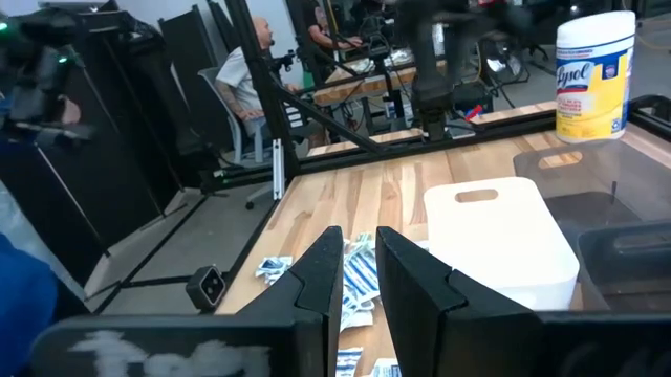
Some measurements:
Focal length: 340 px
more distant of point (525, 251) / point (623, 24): point (623, 24)
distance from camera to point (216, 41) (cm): 271.9
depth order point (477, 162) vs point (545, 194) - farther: point (477, 162)
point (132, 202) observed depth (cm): 281.7
